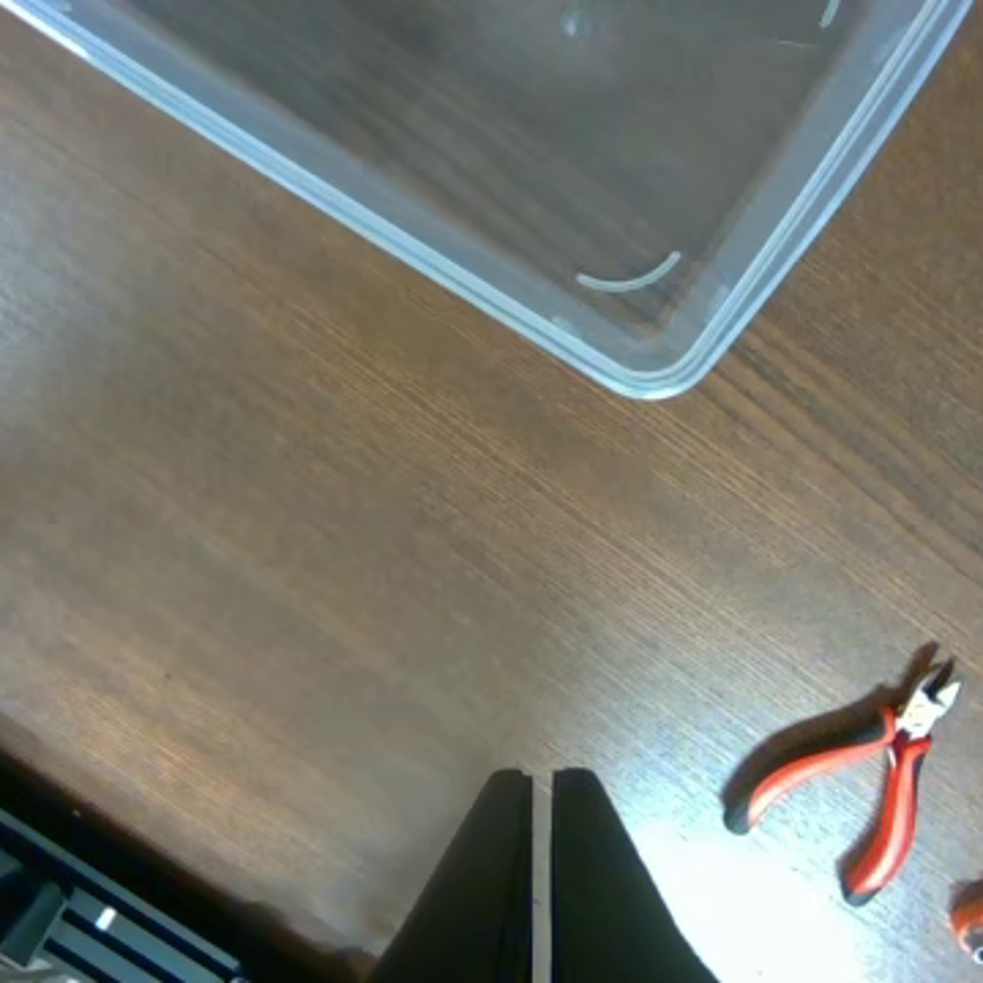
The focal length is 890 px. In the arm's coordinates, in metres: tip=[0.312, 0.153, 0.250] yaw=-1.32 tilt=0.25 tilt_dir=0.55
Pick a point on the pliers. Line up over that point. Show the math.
Pliers: pixel (899, 733)
Going straight down, the gripper lands at: (582, 450)
Error right in the image ≈ 0.128 m
Error up in the image ≈ -0.111 m
Image right, in the arm's axes = (cos(yaw), sin(yaw)) = (cos(-1.32), sin(-1.32)) = (0.248, -0.969)
Image up, in the arm's axes = (-sin(yaw), cos(yaw)) = (0.969, 0.248)
Move = error right * image right + error up * image up = 0.128 * (0.248, -0.969) + (-0.111) * (0.969, 0.248) = (-0.076, -0.152) m
Goal = tip + move = (0.312, 0.153) + (-0.076, -0.152) = (0.236, 0.001) m
Distance to move = sqrt((-0.076)^2 + (-0.152)^2) = 0.170 m
Already lined up (within 0.02 m)? 0.170 >= 0.02, so no
